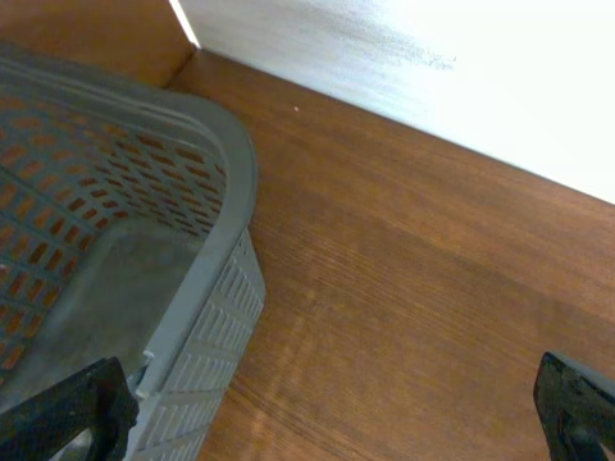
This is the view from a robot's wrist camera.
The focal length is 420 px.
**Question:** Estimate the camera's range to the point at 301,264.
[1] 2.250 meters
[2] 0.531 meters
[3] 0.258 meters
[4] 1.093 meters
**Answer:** 2

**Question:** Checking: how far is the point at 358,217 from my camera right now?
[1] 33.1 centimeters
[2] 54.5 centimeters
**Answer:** 2

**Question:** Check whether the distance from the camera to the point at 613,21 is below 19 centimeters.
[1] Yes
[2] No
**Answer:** 2

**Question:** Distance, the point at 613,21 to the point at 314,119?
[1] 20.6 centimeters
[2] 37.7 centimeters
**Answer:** 2

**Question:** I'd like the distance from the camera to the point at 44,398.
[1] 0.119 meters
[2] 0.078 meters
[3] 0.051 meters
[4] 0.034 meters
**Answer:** 2

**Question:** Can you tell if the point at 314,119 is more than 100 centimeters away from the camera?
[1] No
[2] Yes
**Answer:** 1

